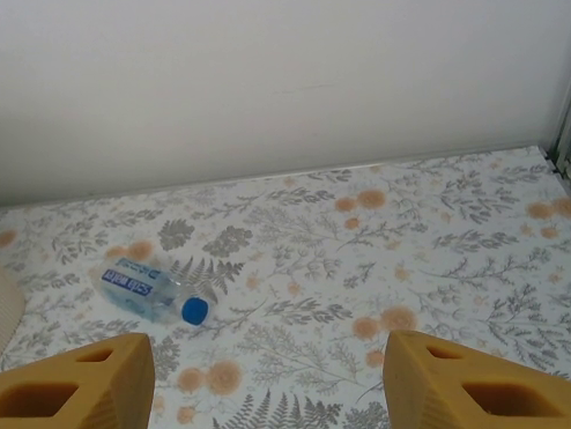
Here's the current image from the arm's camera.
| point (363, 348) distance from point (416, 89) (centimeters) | 39.9 |
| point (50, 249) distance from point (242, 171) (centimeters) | 34.4 |
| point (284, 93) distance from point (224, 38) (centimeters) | 12.5 |
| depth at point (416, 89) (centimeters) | 69.9 |
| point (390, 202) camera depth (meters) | 0.679 |
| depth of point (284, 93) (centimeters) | 70.1 |
